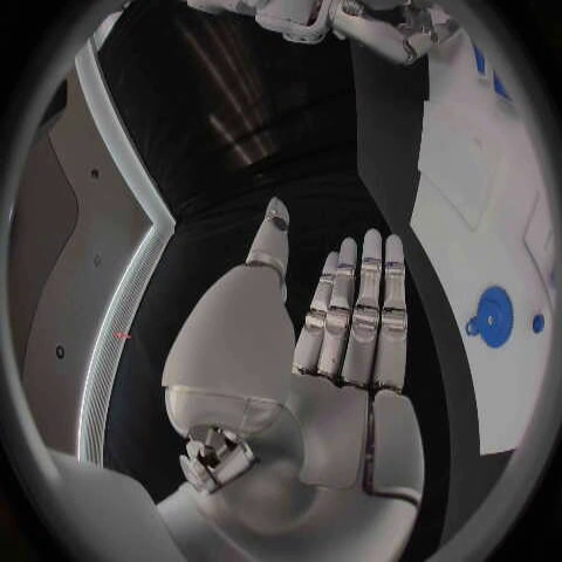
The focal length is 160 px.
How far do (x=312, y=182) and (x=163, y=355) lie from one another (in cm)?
143.5

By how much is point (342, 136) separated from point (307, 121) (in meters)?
0.259

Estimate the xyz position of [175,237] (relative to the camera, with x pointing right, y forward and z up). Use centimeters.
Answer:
(-112.3, 141.6, 36.4)

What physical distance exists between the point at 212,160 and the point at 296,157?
2.235ft

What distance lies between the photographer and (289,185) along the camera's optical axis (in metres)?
1.209

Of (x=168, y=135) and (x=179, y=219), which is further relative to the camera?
(x=179, y=219)

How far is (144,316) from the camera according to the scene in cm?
100.0

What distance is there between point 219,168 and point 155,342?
117.2 centimetres

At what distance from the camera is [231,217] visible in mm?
1222

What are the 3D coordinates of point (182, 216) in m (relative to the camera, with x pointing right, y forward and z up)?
(-1.097, 1.479, 0.563)

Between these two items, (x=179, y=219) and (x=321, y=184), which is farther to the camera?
(x=179, y=219)

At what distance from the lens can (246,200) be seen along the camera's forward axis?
1.275 m

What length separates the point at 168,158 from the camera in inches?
41.32

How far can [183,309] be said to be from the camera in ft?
2.975

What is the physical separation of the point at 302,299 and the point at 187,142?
1.315 m

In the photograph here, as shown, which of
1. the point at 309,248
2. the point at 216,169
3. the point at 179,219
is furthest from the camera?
the point at 179,219

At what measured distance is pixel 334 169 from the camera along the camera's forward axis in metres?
1.078

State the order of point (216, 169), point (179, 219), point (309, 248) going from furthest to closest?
point (179, 219) → point (216, 169) → point (309, 248)

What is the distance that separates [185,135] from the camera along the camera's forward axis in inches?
36.56

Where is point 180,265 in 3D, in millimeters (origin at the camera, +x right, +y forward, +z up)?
(-829, 1138, 101)

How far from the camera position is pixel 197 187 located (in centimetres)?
125.9

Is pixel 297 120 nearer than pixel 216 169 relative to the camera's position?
Yes

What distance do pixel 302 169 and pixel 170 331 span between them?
1.317 m
